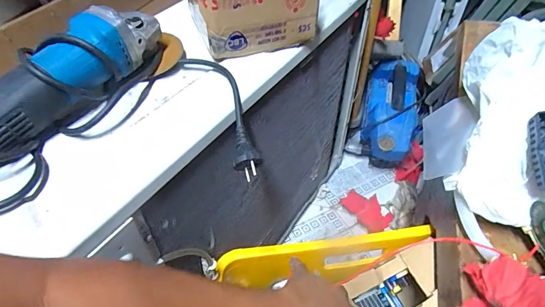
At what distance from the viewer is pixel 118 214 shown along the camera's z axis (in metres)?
0.36

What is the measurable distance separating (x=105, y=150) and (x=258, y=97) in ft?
0.67

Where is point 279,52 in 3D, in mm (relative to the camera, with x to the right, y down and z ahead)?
(10, -144, 528)

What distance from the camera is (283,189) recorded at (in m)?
0.77

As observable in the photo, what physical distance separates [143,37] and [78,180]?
0.19 m

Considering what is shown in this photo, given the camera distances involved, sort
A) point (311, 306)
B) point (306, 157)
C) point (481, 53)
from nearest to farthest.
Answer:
point (311, 306) → point (481, 53) → point (306, 157)

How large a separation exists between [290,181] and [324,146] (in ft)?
0.50

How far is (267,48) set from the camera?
1.709ft

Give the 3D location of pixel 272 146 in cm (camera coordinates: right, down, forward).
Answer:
(0.0, -1.2, 61.7)

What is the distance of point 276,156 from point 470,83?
1.079 ft

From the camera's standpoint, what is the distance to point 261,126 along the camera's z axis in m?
0.55

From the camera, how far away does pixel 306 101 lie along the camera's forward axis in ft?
2.20

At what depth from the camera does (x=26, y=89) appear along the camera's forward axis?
1.197 ft

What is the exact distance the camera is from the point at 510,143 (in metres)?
0.48

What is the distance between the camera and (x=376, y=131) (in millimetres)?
992

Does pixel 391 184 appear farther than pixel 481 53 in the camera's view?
Yes

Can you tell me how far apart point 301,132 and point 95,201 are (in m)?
0.39

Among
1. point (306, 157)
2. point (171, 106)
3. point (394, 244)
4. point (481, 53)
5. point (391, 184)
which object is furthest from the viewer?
point (391, 184)

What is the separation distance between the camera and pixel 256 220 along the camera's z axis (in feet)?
2.33

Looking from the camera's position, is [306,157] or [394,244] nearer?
[394,244]

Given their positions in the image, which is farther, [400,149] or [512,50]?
[400,149]

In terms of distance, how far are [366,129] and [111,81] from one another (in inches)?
29.43

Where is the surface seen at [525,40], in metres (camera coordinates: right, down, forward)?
(0.329, -0.147, 0.480)
